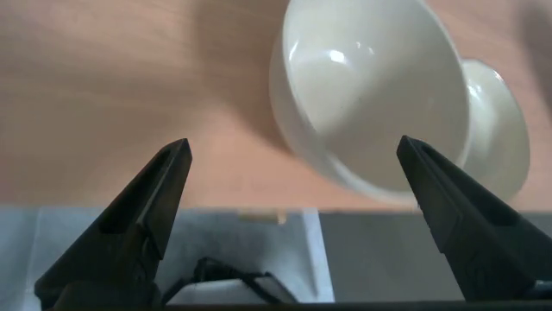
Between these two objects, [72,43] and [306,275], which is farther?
[306,275]

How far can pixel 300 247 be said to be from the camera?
3.449 feet

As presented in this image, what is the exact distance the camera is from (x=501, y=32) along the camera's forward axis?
0.419 meters

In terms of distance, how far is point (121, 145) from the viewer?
157 mm

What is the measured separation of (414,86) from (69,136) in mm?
234

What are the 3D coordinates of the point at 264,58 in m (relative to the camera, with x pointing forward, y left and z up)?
(0.214, 0.009, 0.077)

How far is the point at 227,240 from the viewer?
3.063ft

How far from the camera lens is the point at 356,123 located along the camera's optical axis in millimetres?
225

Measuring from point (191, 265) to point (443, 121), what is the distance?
85.8 centimetres

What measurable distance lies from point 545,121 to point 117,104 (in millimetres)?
552

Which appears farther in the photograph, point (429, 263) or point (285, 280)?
point (285, 280)

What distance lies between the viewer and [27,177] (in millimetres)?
136

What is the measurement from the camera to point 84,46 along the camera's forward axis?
16.1 centimetres

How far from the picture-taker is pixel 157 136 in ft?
0.547

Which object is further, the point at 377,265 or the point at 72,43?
the point at 377,265

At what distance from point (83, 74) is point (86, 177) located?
59mm

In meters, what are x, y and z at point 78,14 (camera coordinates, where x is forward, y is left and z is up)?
(0.164, 0.117, 0.086)
